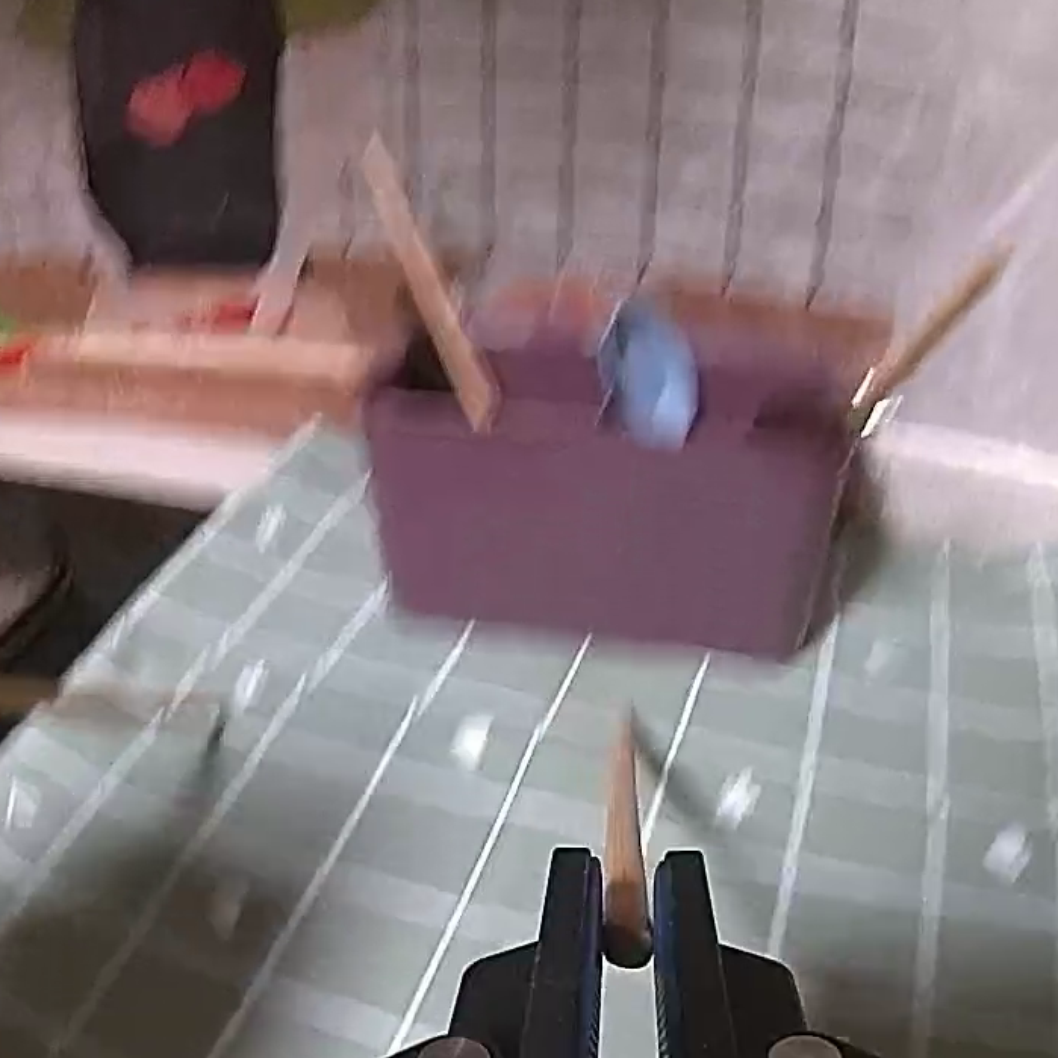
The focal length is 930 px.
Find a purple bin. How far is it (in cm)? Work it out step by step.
Position in the image: (542, 519)
Opposite edges: (370, 454), (836, 510)
Size in pixels = sqrt((836 - 370)^2 + (510 - 454)^2) = 469 px
Physical size ≈ 17.9 cm
Depth = focal length * physical size / size in pixels = 930 * 17.9 / 469 = 35.5 cm
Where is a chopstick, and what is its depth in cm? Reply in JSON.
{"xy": [424, 280], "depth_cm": 37.5}
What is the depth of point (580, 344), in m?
0.383
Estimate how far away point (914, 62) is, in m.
0.331
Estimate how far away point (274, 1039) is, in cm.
24.5
